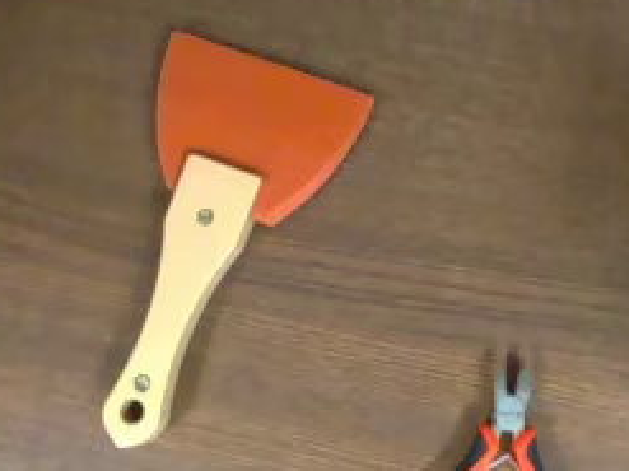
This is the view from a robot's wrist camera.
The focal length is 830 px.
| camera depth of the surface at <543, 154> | 36.1 centimeters |
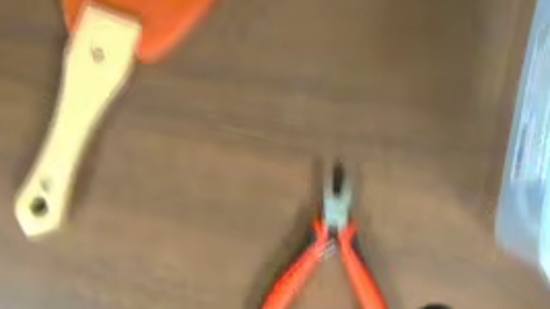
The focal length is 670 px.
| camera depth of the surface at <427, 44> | 37.3 centimeters |
